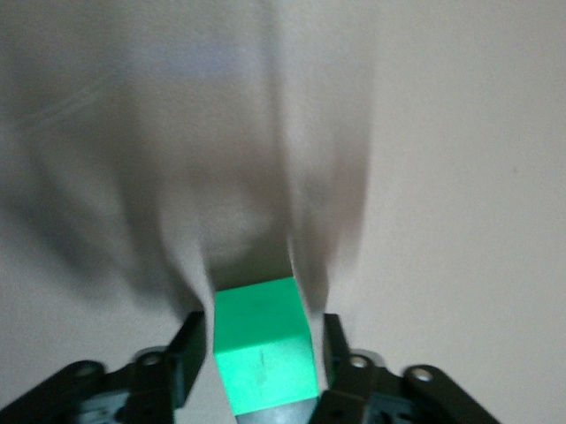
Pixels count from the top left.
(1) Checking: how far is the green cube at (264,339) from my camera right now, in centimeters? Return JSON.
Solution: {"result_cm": 12.4}
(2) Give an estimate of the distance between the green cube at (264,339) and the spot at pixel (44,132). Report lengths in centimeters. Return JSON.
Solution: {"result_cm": 10.5}
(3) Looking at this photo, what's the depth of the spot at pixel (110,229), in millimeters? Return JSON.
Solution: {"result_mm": 135}
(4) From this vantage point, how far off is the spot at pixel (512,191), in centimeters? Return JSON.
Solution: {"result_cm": 15.3}
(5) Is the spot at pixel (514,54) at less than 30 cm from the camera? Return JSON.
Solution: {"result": true}
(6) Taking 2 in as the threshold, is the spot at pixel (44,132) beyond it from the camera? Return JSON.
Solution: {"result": true}
